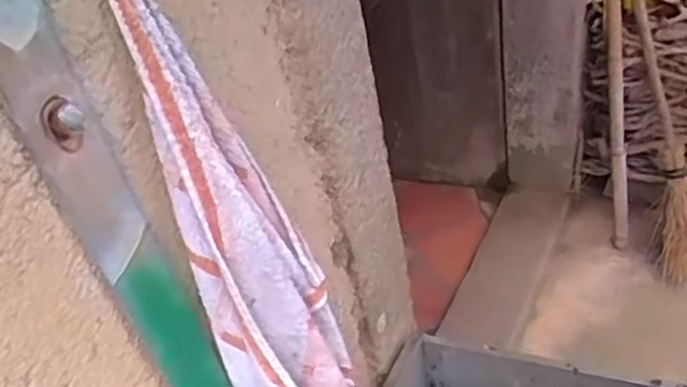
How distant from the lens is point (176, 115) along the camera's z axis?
19.40 inches

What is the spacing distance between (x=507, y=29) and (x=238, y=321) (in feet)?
5.441

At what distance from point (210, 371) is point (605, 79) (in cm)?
172.7

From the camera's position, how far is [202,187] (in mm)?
518

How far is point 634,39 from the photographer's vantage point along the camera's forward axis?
1896 mm

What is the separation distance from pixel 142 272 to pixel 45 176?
10.7 centimetres

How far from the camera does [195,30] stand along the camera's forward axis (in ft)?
1.782

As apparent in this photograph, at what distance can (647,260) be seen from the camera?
2.036 meters

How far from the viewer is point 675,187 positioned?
1.936 metres

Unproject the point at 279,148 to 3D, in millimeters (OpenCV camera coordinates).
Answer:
(-59, -43, 667)

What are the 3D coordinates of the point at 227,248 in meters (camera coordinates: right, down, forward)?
(-0.091, 0.045, 0.548)

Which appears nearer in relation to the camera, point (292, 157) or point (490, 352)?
point (292, 157)

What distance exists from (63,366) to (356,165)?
407 millimetres

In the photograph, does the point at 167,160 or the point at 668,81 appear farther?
the point at 668,81

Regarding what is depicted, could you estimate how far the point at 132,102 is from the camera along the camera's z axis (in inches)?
19.59

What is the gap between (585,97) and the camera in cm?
212.0

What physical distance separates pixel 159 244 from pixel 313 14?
0.272m

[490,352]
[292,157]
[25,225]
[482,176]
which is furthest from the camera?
[482,176]

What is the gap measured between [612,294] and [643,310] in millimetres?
110

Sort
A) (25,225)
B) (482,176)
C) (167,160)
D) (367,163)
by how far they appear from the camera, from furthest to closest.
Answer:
(482,176) > (367,163) > (167,160) > (25,225)

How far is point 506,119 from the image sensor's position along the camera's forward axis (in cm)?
216.4

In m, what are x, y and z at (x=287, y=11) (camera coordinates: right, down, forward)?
(-0.048, -0.166, 0.633)

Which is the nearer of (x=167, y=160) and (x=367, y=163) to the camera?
(x=167, y=160)
